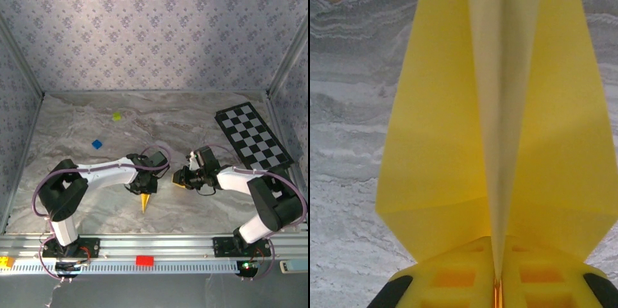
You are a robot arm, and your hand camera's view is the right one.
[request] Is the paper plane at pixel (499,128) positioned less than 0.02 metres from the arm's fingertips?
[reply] no
